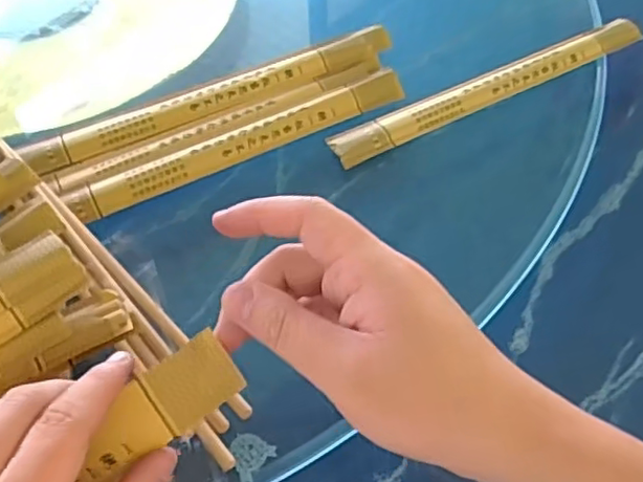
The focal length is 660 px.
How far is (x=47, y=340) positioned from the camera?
1.023 ft

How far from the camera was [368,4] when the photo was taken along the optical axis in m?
0.585

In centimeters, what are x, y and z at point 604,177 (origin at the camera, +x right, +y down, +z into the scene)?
(20.1, -4.5, 46.7)

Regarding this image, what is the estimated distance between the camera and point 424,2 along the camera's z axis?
1.911 ft

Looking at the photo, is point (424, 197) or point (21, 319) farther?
point (424, 197)

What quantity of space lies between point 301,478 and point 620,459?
16.5 cm

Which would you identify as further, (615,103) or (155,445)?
(615,103)

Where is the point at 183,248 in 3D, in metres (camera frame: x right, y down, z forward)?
(-0.108, 0.006, 0.516)

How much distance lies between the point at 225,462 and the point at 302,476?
0.171 ft

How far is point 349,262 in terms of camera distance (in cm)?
25.9

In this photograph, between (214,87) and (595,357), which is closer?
(595,357)

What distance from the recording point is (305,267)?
28.3 centimetres

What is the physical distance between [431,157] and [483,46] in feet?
0.447

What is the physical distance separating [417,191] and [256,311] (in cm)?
22.0

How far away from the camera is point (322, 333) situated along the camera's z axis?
252 millimetres

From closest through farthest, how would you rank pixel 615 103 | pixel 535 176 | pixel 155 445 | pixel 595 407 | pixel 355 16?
pixel 155 445, pixel 595 407, pixel 535 176, pixel 615 103, pixel 355 16

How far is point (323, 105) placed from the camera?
459 millimetres

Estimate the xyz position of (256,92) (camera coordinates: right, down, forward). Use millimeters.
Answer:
(-46, -104, 464)

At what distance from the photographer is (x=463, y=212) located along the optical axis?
1.418ft

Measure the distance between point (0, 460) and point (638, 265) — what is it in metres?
0.378

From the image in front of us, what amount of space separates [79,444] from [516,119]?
360 mm

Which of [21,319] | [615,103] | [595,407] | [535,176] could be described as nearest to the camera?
[21,319]

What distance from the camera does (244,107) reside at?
45.7 cm
